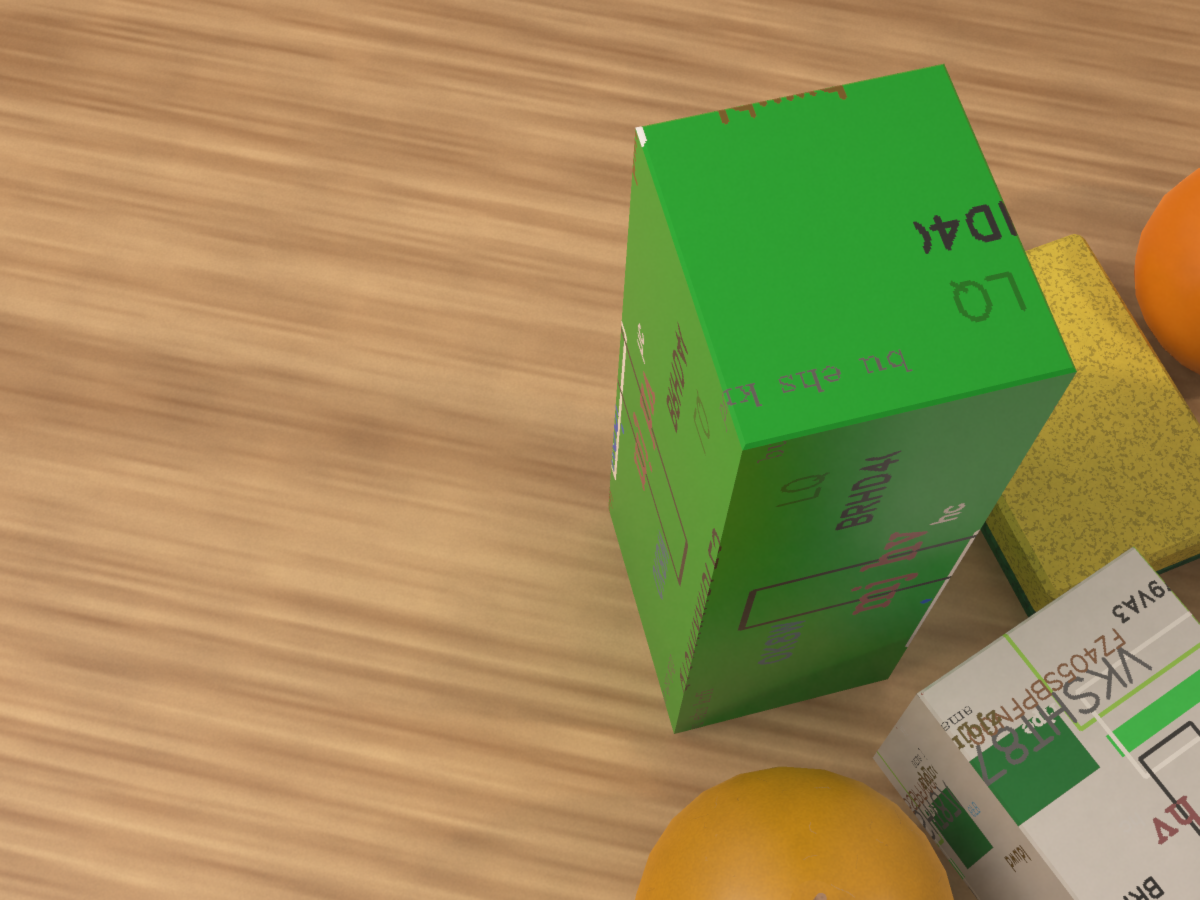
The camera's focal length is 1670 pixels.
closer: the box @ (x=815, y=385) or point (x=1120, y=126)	box @ (x=815, y=385)
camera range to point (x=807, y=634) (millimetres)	433
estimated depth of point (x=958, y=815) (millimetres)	450
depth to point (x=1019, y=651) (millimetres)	434
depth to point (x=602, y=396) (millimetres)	538
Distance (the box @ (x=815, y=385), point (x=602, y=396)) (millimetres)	227
